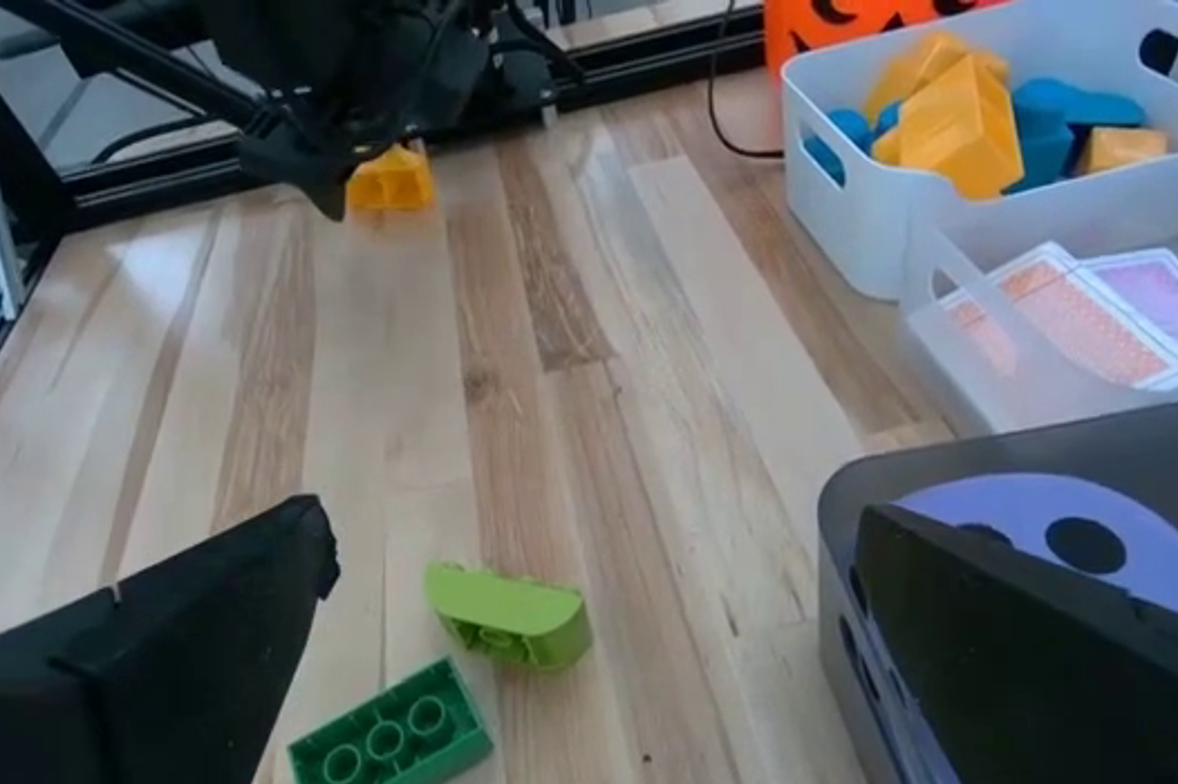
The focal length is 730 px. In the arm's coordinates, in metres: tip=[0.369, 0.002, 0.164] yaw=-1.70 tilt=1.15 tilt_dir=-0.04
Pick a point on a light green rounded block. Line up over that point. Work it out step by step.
Light green rounded block: at (509, 617)
Spot straight below the gripper: below the picture
Gap right in the picture ≈ -0.043 m
Gap up in the picture ≈ 0.069 m
Picture right, in the arm's axes = (cos(yaw), sin(yaw)) = (cos(-1.70), sin(-1.70)) = (-0.129, -0.992)
Picture up, in the arm's axes = (-sin(yaw), cos(yaw)) = (0.992, -0.129)
Move = gap right × picture right + gap up × picture up = -0.043 × (-0.129, -0.992) + 0.069 × (0.992, -0.129) = (0.074, 0.034) m
New position = tip + move = (0.369, 0.002) + (0.074, 0.034) = (0.443, 0.036) m
Length of the move = √(0.074² + 0.034²) = 0.081 m
Lined up before the move (within 0.02 m)? 0.081 ≥ 0.02, so no
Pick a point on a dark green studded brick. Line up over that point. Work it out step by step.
Dark green studded brick: at (388, 735)
Spot straight below the gripper: below the picture
Gap right in the picture ≈ -0.088 m
Gap up in the picture ≈ 0.034 m
Picture right, in the arm's axes = (cos(yaw), sin(yaw)) = (cos(-1.70), sin(-1.70)) = (-0.129, -0.992)
Picture up, in the arm's axes = (-sin(yaw), cos(yaw)) = (0.992, -0.129)
Move = gap right × picture right + gap up × picture up = -0.088 × (-0.129, -0.992) + 0.034 × (0.992, -0.129) = (0.045, 0.083) m
New position = tip + move = (0.369, 0.002) + (0.045, 0.083) = (0.414, 0.085) m
Length of the move = √(0.045² + 0.083²) = 0.094 m
Lined up before the move (within 0.02 m)? 0.094 ≥ 0.02, so no
